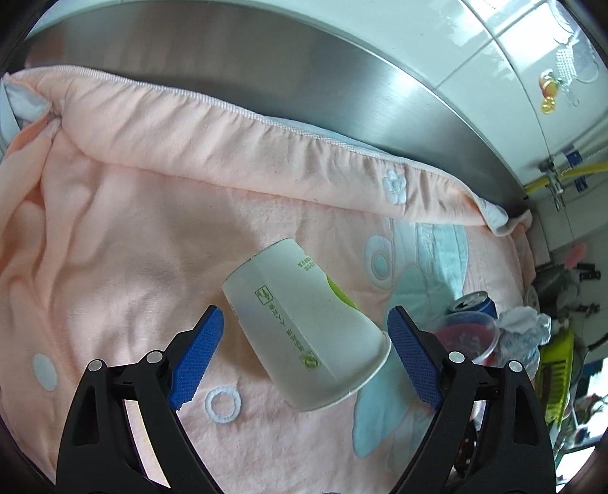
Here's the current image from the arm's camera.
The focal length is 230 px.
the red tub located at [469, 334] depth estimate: 18.1 cm
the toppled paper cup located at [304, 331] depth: 10.4 cm
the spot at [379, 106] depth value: 19.7 cm
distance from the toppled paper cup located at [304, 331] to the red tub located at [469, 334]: 19.0 cm
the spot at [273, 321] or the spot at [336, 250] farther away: the spot at [336, 250]
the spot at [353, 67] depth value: 15.6 cm
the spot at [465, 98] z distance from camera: 19.1 cm
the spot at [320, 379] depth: 9.8 cm
